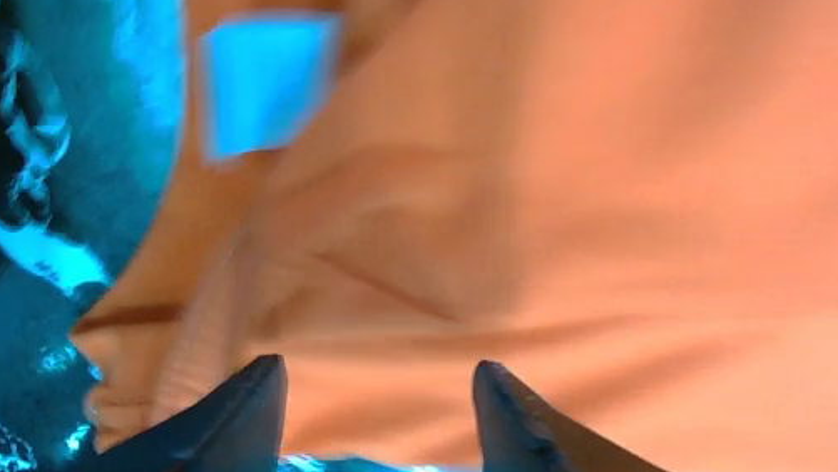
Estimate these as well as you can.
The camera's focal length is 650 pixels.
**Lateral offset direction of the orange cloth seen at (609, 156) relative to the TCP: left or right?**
right

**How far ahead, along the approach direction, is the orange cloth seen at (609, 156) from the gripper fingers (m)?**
0.026

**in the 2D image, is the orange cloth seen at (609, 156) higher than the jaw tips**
yes

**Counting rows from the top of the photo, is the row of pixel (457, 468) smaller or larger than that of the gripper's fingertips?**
larger

